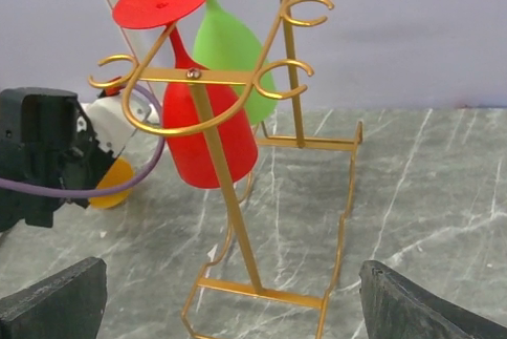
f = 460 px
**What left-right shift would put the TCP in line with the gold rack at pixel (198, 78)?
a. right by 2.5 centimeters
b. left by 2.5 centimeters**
b

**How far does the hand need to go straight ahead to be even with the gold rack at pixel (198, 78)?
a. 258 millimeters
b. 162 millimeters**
b

